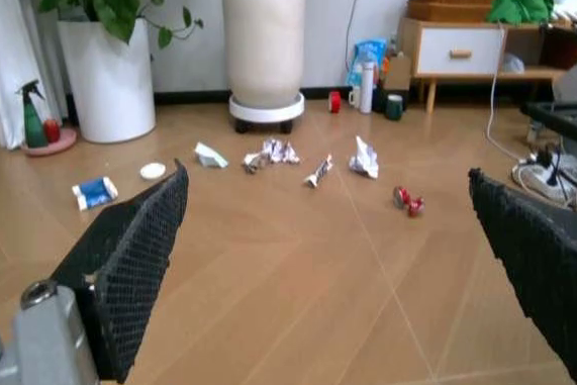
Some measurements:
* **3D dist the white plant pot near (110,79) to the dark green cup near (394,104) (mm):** 1412
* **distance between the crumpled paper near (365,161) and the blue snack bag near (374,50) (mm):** 844
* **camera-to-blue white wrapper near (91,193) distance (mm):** 1112
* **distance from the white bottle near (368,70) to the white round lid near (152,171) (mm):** 1202
